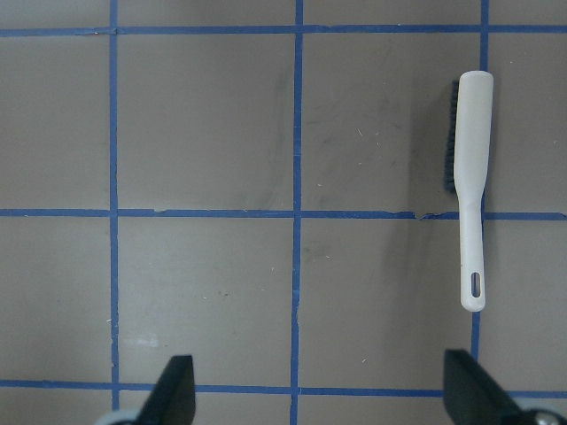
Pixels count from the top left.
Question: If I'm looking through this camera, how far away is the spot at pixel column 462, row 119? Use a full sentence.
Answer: The depth of the spot at pixel column 462, row 119 is 48.2 cm.

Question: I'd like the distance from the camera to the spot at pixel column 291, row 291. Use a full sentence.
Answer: The z-distance from the camera to the spot at pixel column 291, row 291 is 54.7 cm.

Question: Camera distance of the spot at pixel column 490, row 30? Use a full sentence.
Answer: Looking through the camera, the spot at pixel column 490, row 30 is about 51.7 cm away.

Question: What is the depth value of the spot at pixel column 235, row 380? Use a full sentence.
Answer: From where the picture was taken, the spot at pixel column 235, row 380 is about 55.7 cm away.

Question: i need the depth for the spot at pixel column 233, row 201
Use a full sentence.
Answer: The scene depth at the spot at pixel column 233, row 201 is 54.2 cm.

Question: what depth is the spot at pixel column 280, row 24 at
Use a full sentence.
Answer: From the viewpoint of this photo, the spot at pixel column 280, row 24 is 52.6 cm away.

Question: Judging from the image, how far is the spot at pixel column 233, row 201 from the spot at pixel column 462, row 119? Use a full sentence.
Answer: From the spot at pixel column 233, row 201 to the spot at pixel column 462, row 119 it is 29.8 cm.

